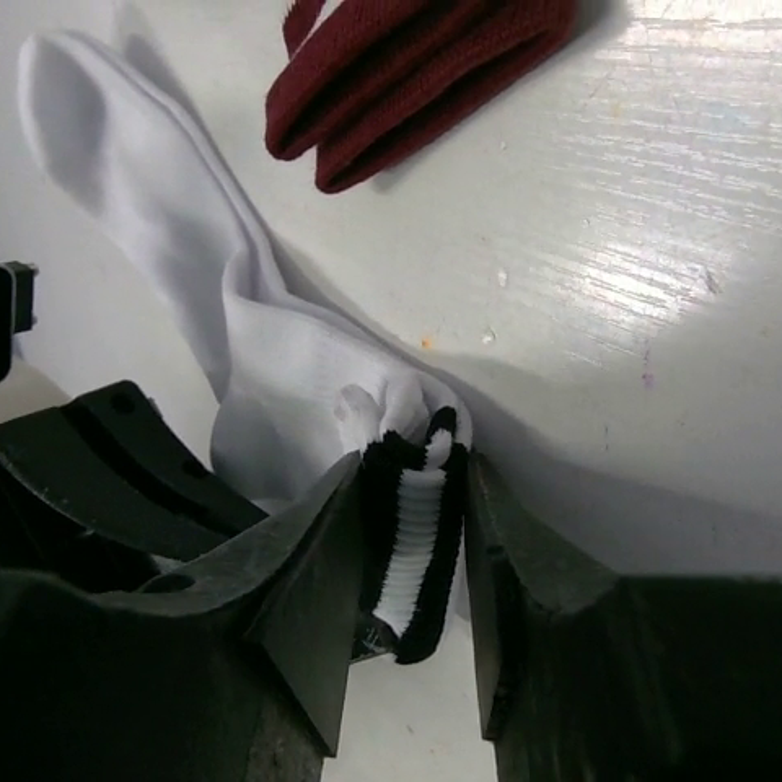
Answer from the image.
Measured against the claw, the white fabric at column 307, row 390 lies left.
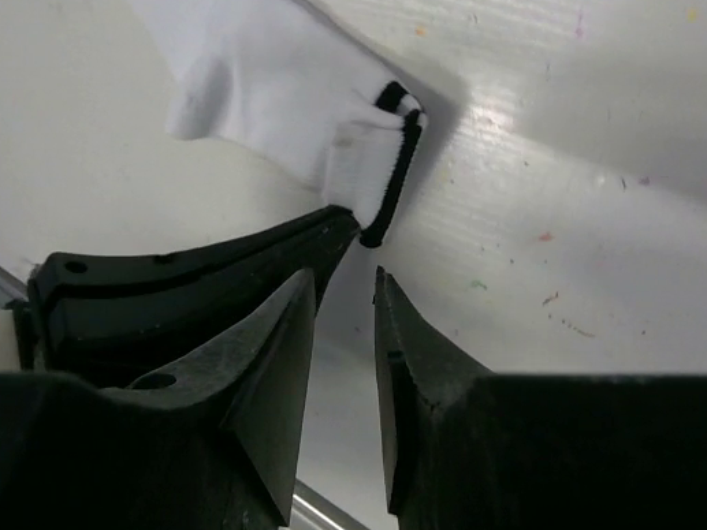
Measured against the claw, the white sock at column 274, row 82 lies left.
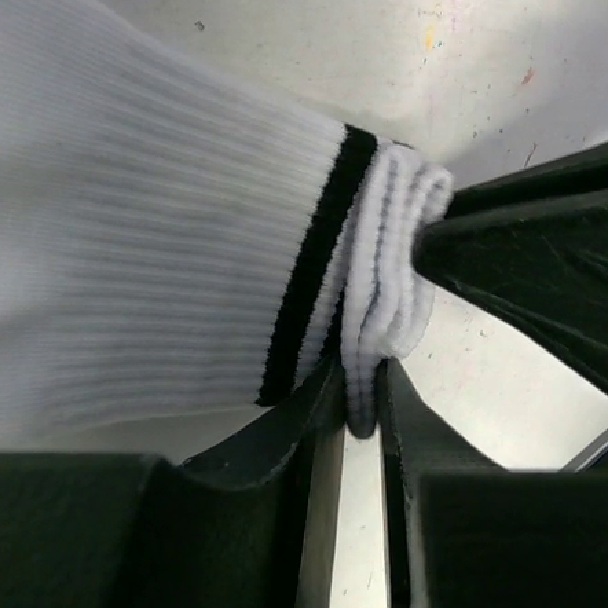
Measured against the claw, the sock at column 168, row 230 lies left.
